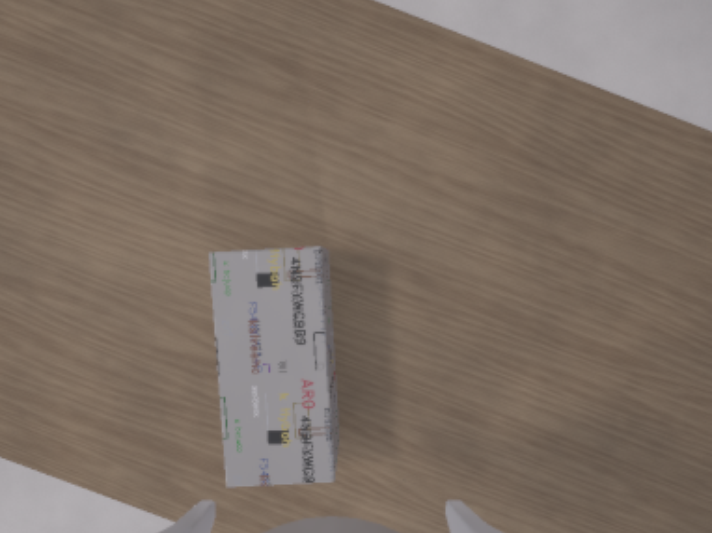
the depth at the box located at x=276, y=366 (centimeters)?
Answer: 22.7
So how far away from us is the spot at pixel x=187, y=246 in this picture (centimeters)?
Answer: 28.8
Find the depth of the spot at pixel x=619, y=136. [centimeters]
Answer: 28.7
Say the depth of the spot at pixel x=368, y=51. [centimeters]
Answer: 28.8
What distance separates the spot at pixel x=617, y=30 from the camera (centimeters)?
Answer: 28.7
